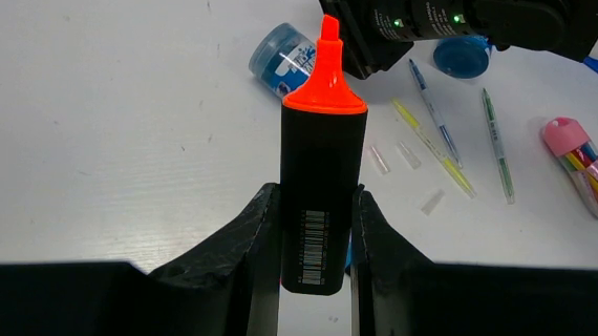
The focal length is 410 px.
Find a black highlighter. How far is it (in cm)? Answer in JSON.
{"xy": [320, 179], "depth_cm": 13.4}
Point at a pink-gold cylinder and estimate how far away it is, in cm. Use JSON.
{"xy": [590, 169], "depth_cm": 47.0}
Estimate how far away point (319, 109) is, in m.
0.126
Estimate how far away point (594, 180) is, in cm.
46.8
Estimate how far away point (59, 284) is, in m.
0.033
